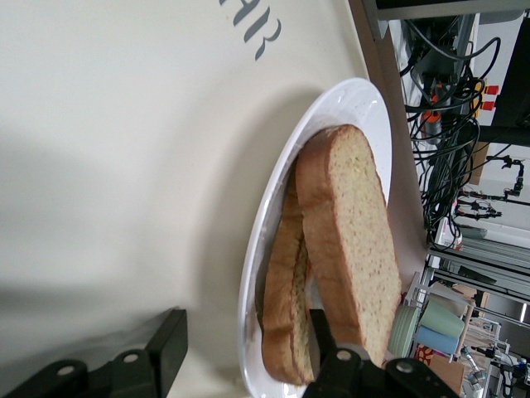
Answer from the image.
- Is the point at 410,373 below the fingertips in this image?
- yes
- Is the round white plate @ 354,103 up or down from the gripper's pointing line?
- up
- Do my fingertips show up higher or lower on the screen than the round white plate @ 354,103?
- lower
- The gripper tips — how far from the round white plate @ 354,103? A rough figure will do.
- 6 in
